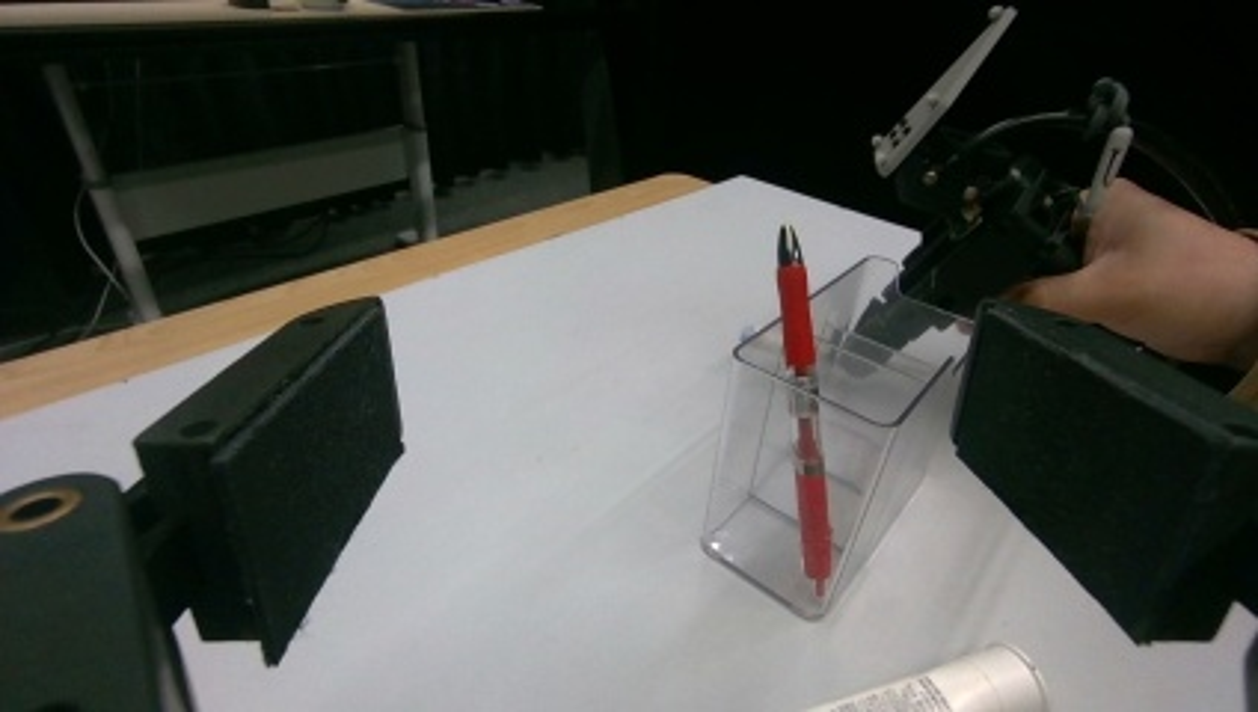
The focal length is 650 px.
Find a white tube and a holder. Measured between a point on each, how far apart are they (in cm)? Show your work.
White tube: at (989, 680), depth ≈ 21.5 cm
Holder: at (888, 378), depth ≈ 27.1 cm
Difference across the image ≈ 10.1 cm
Depth difference = 27.1 - 21.5 = 5.6 cm
Straight-line distance = sqrt(difference across the image^2 + depth difference^2) = sqrt(10.1^2 + 5.6^2) = 11.5 cm
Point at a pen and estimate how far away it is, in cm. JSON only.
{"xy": [793, 274], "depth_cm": 24.4}
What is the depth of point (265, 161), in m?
1.67
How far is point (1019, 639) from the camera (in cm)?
25.5
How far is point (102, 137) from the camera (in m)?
1.56
